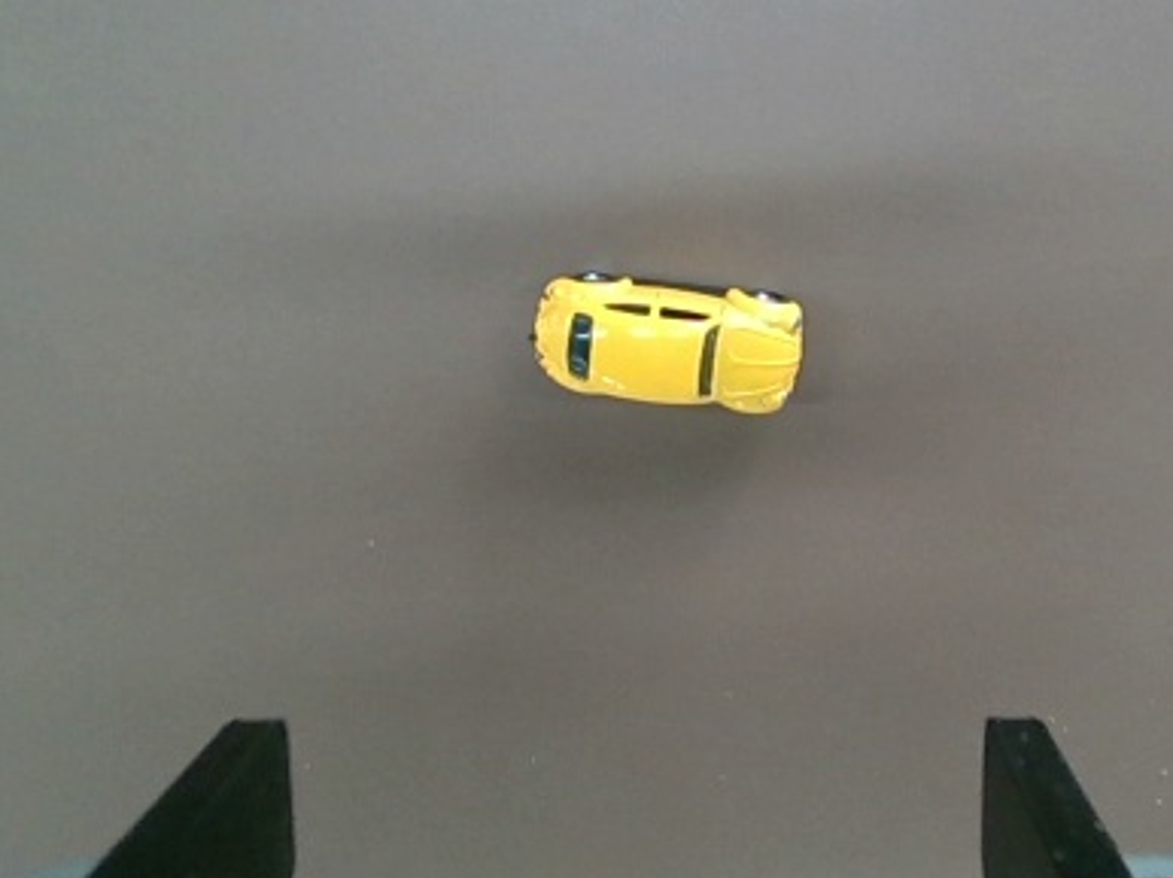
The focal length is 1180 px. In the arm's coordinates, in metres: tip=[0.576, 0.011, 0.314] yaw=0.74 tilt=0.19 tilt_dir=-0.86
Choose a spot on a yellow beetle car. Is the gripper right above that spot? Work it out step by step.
Yellow beetle car: pixel (667, 344)
Going straight down, the gripper lands at: (691, 235)
Offset right in the picture ≈ -0.009 m
Offset up in the picture ≈ -0.034 m
Picture right, in the arm's axes = (cos(yaw), sin(yaw)) = (cos(0.74), sin(0.74)) = (0.738, 0.674)
Picture up, in the arm's axes = (-sin(yaw), cos(yaw)) = (-0.674, 0.738)
Move = offset right * picture right + offset up * picture up = -0.009 * (0.738, 0.674) + (-0.034) * (-0.674, 0.738) = (0.016, -0.031) m
Target = tip + move = (0.576, 0.011) + (0.016, -0.031) = (0.592, -0.020) m
Distance to move = sqrt(0.016^2 + (-0.031)^2) = 0.035 m
Lined up (within 0.02 m)? 0.035 >= 0.02, so no
